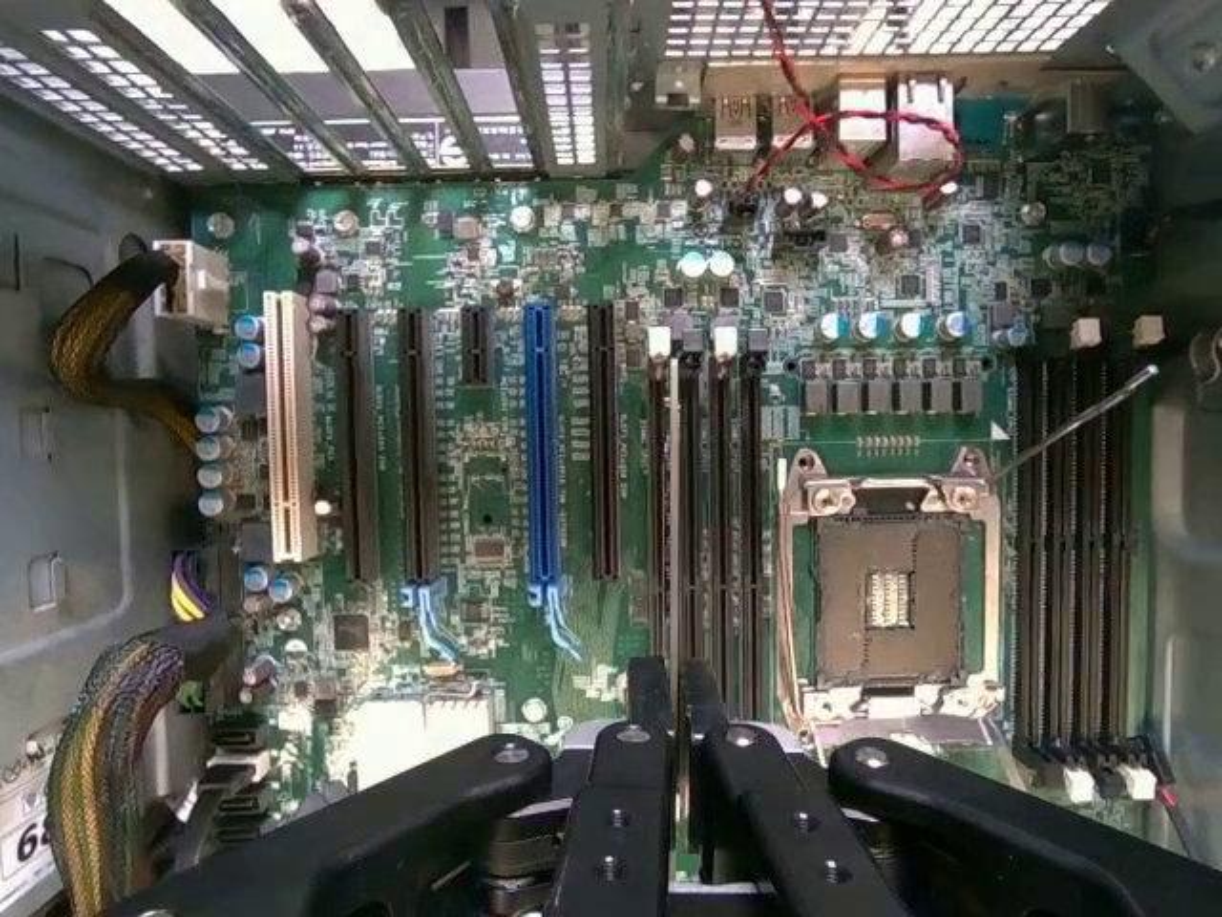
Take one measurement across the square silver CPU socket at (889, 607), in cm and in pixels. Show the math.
True span ~ 8.1 cm
Edge pixels: (888, 477), (891, 716)
Span in the image = sqrt((891 - 888)**2 + (716 - 477)**2) = 239 px
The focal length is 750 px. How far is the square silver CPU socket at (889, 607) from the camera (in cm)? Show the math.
Distance = focal length * true span / span in the image = 750 * 8.1 / 239 = 25.4 cm
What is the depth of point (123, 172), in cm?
22.2
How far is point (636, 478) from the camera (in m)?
0.250
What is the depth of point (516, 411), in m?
0.249
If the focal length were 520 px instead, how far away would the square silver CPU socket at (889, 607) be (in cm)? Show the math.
Distance = focal length * true span / span in the image = 520 * 8.1 / 239 = 17.6 cm
